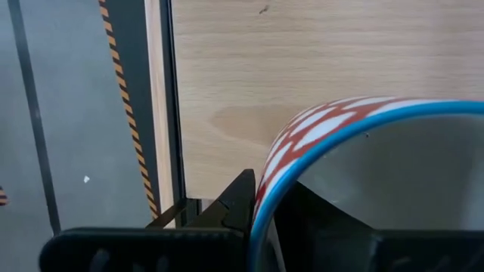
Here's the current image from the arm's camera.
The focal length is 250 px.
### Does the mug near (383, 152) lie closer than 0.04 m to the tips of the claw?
no

